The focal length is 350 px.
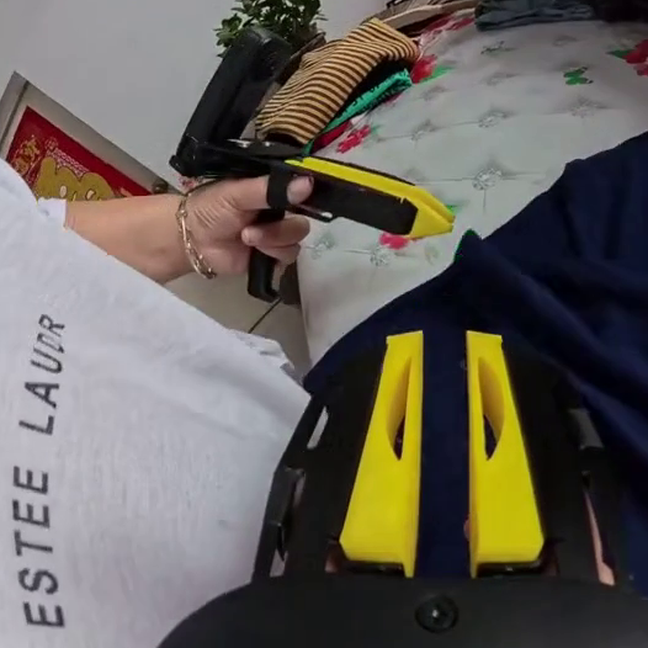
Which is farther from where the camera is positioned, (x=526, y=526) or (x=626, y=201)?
(x=626, y=201)

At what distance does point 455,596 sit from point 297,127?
72.6 cm

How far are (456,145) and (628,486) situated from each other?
1.368ft

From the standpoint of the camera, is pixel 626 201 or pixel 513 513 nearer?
pixel 513 513

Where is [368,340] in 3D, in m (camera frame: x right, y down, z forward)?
(0.040, 0.015, 0.310)

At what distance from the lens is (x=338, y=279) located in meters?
0.409

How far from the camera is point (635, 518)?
110 mm

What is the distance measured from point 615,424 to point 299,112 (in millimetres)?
708

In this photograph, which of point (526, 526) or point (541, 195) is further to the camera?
point (541, 195)

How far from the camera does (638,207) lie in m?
0.175

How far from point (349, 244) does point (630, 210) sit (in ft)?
1.035

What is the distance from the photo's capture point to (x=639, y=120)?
212 mm

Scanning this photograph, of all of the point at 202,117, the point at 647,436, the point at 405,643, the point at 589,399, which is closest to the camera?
the point at 405,643

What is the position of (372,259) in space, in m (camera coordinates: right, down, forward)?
(0.052, -0.072, 0.381)

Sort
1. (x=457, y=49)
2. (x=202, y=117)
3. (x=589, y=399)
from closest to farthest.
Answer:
(x=589, y=399) < (x=202, y=117) < (x=457, y=49)

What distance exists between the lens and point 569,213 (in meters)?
0.221

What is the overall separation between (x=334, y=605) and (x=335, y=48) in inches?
33.54

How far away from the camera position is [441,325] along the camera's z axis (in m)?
0.264

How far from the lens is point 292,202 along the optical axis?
216 millimetres

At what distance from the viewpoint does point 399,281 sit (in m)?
0.331

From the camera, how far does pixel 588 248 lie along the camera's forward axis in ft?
0.649

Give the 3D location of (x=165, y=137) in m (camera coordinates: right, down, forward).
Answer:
(-0.742, -0.805, 1.383)

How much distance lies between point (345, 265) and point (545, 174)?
243 mm
